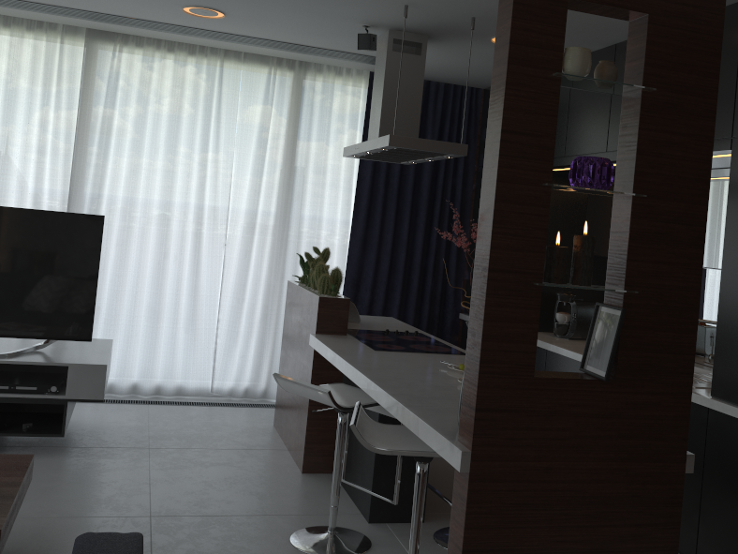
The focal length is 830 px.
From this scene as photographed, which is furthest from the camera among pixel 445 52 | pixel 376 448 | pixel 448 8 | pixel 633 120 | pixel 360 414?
pixel 445 52

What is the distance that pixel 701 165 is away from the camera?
2530 mm

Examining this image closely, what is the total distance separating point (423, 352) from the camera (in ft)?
13.8

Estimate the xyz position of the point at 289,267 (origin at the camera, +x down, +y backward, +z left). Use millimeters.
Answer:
(-74, -6283, 595)

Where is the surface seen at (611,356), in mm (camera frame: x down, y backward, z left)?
(236, -2460, -720)

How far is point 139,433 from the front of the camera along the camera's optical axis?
5.13 metres

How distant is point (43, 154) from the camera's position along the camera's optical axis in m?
5.76

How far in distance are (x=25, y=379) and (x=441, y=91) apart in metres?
3.63

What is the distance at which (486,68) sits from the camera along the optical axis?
5692 mm

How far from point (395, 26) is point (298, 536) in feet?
9.28

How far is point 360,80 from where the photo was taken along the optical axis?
247 inches

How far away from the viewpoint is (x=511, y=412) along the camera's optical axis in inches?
95.5

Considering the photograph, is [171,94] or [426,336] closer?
[426,336]

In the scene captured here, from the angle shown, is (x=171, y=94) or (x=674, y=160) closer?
(x=674, y=160)

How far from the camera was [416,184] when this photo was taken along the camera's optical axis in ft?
21.3

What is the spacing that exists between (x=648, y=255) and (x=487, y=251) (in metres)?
0.53

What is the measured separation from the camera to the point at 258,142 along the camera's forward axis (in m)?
6.14

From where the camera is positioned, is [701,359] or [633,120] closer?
[633,120]

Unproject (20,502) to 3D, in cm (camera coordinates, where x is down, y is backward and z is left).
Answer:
(80, -309, 125)

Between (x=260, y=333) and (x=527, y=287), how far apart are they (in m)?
4.09

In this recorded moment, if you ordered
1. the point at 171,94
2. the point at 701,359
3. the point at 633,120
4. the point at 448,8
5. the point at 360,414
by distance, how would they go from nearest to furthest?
the point at 633,120, the point at 360,414, the point at 448,8, the point at 701,359, the point at 171,94

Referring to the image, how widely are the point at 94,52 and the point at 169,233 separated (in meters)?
1.37

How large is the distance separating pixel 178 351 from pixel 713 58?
14.9 feet
